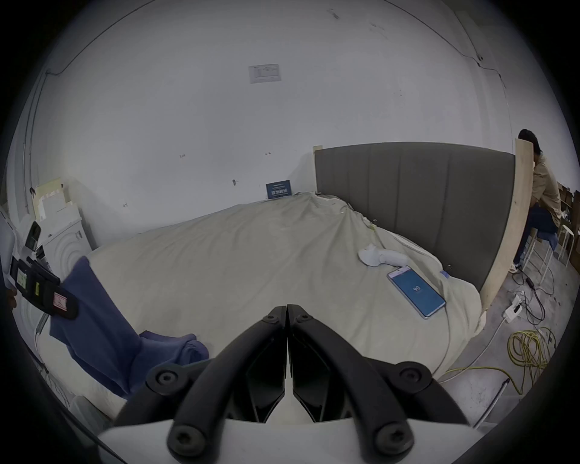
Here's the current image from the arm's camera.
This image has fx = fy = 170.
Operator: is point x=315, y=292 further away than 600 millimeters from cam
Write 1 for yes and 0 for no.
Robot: 0
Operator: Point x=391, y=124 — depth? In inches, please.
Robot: Depth: 47.1 inches.
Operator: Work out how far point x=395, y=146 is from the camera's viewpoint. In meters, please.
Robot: It's about 0.406 meters away.
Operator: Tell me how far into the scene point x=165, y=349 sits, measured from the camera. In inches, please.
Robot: Looks like 8.3 inches.
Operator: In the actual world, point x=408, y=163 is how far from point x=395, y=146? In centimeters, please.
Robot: 7.6 centimeters or so.
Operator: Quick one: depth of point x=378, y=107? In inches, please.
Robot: The depth is 44.0 inches.
